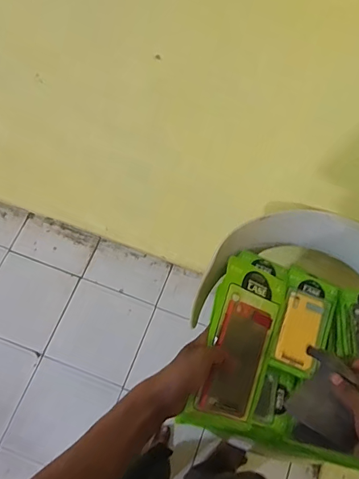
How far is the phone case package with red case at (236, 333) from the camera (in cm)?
56.0
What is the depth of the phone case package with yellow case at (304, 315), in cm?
85.8
